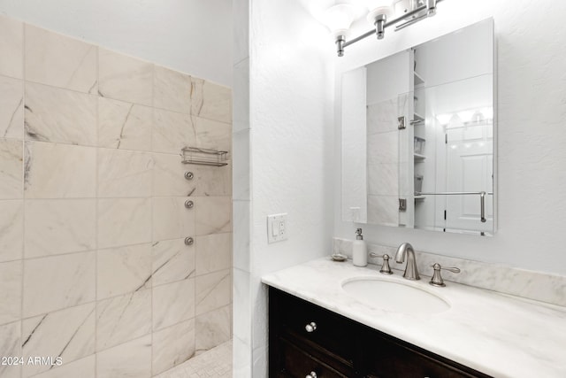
1. What is the distance between the camera and the soap dispenser at (359,250)?
A) 1259.5 centimetres
B) 576.0 centimetres
C) 120.4 centimetres
D) 263.4 centimetres
C
2. Compare the depth of the undermount sink at (394,296) and the shower wall tile at (59,115); which is closer to the camera?
A) the undermount sink
B) the shower wall tile
A
3. Determine the length of the white marble tile at (60,60).
A) 34.5 centimetres
B) 73.5 centimetres
A
4. Give an estimate of the overall length of the undermount sink at (394,296).
A) 123.7 centimetres
B) 38.1 centimetres
C) 21.1 centimetres
D) 68.6 centimetres
B
